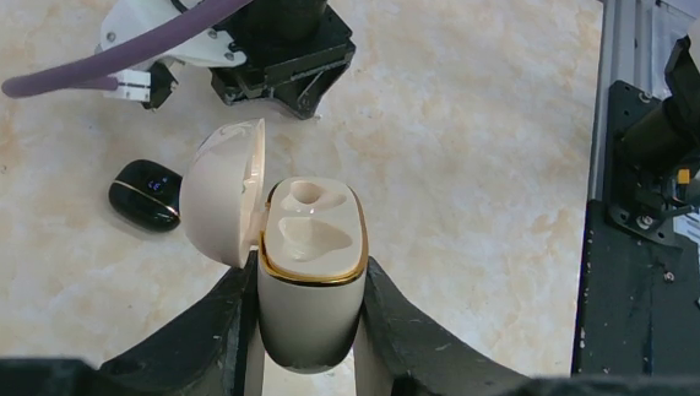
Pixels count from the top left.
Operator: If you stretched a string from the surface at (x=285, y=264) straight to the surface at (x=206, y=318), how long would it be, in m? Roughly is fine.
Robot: approximately 0.02 m
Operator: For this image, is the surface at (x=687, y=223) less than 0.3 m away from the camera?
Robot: no
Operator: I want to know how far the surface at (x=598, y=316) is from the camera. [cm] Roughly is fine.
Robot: approximately 45 cm
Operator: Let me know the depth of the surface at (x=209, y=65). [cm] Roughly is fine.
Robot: approximately 31 cm
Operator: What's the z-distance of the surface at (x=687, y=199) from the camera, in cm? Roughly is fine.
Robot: approximately 54 cm
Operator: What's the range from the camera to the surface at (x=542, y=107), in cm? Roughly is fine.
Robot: approximately 56 cm
